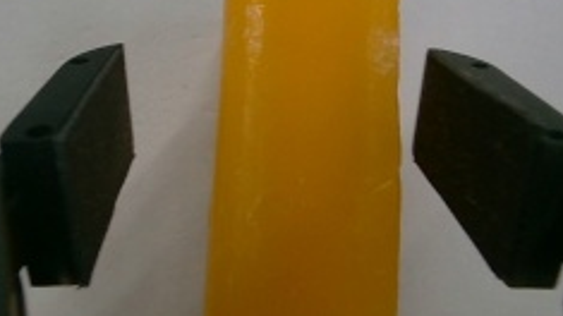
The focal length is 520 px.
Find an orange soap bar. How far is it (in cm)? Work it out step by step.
Position in the image: (300, 295)
Edge pixels: (220, 135), (399, 142)
Apparent size = √((399 - 220)² + (142 - 135)²) = 179 px
Real size ≈ 3.0 cm
Distance from the camera = focal length · real size / apparent size = 520 · 3.0 / 179 = 8.7 cm
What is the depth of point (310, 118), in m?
0.09
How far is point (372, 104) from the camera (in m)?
0.09
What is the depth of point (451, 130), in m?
0.09
